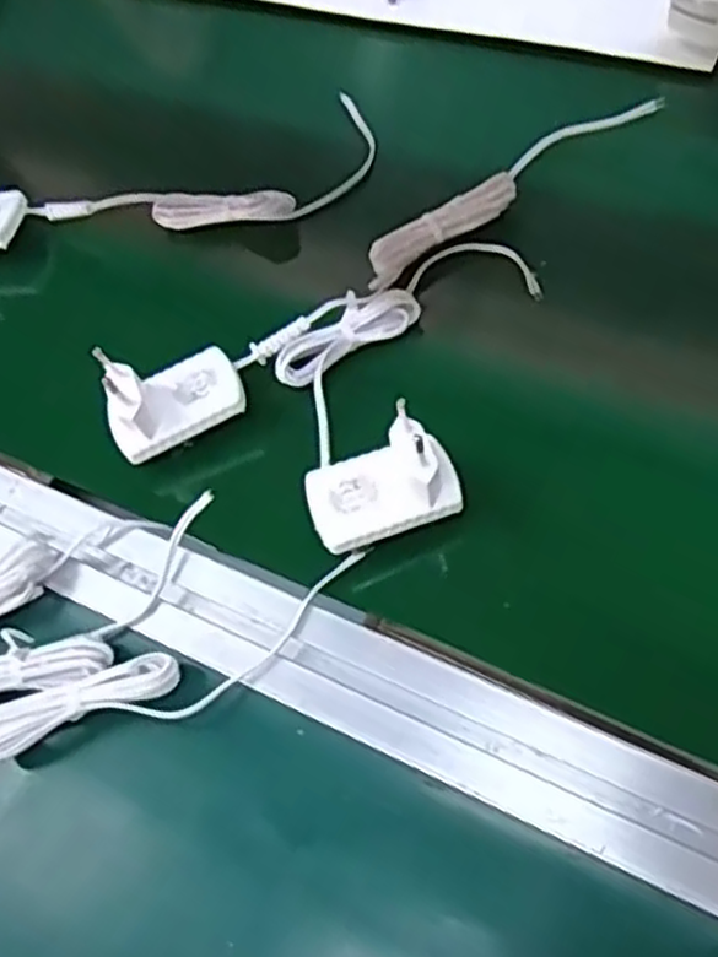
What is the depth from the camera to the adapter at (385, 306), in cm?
44.5
